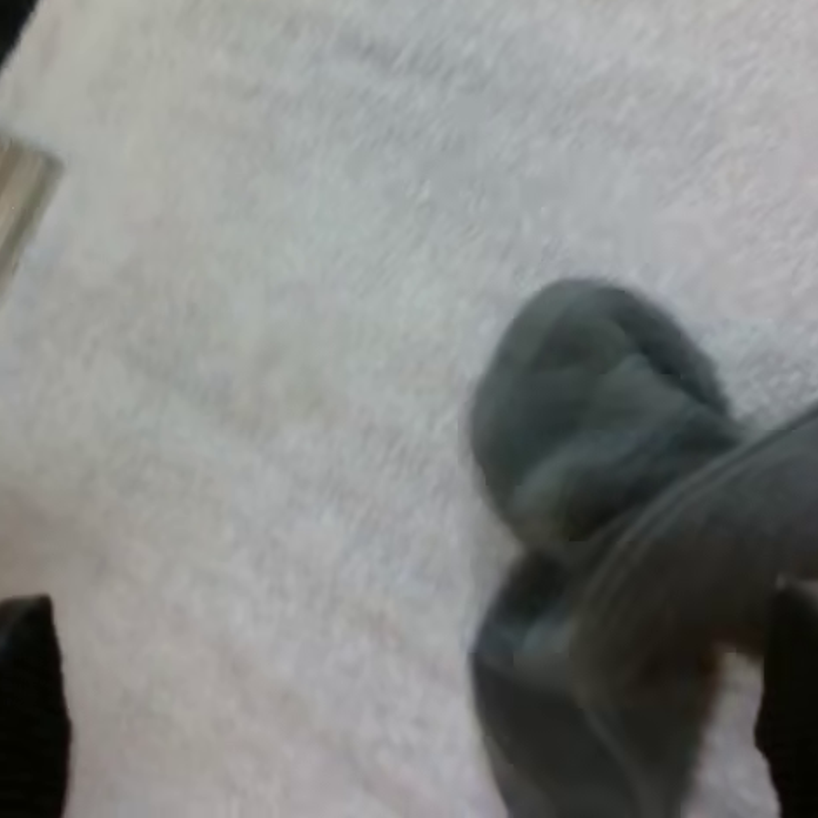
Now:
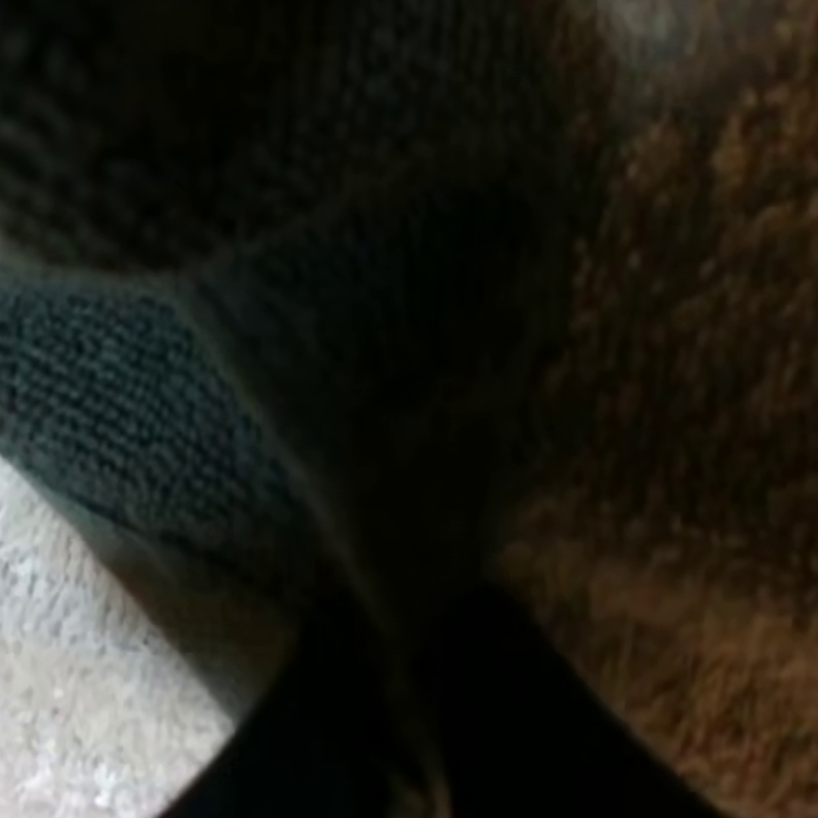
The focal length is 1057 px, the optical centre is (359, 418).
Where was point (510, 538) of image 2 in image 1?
out of view
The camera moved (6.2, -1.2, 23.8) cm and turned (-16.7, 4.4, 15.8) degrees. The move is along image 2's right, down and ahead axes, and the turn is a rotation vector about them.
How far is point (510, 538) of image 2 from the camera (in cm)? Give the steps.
Same point in image 1: out of view, so can't triangulate
Estimated depth ≈ 14.0 cm
